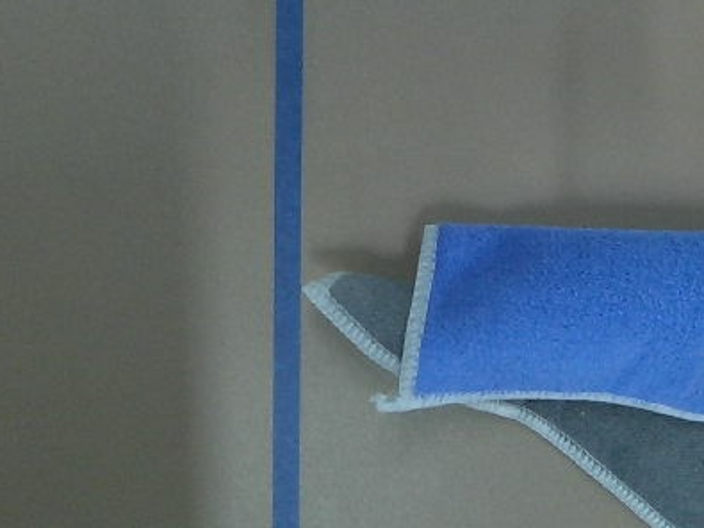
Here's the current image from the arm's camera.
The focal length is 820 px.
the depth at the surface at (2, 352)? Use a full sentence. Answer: Relative to the camera, the surface at (2, 352) sits at a depth of 12.5 inches.
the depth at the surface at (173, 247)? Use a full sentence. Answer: Relative to the camera, the surface at (173, 247) sits at a depth of 12.3 inches.
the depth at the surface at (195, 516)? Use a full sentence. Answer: Relative to the camera, the surface at (195, 516) sits at a depth of 12.8 inches.
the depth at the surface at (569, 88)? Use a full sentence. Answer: Relative to the camera, the surface at (569, 88) sits at a depth of 11.9 inches.
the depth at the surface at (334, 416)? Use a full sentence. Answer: Relative to the camera, the surface at (334, 416) sits at a depth of 12.6 inches.
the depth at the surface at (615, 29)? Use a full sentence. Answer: Relative to the camera, the surface at (615, 29) sits at a depth of 11.7 inches.
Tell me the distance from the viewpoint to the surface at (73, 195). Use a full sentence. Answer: In camera coordinates, the surface at (73, 195) has a depth of 12.2 inches.
